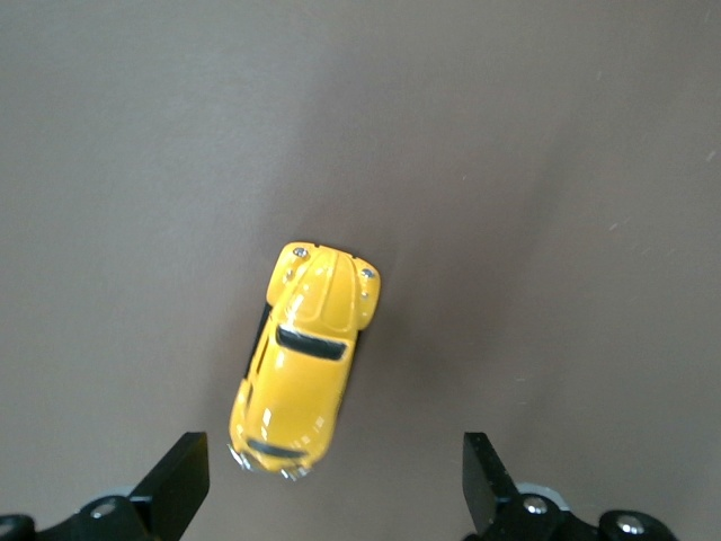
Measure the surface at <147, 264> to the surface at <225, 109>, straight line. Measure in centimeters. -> about 7.7 cm
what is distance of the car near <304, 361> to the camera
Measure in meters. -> about 0.175 m
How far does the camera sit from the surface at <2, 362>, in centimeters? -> about 19.3 cm
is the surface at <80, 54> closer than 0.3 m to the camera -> yes
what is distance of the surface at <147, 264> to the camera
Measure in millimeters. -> about 195 mm
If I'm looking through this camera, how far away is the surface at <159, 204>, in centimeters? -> about 19.2 cm
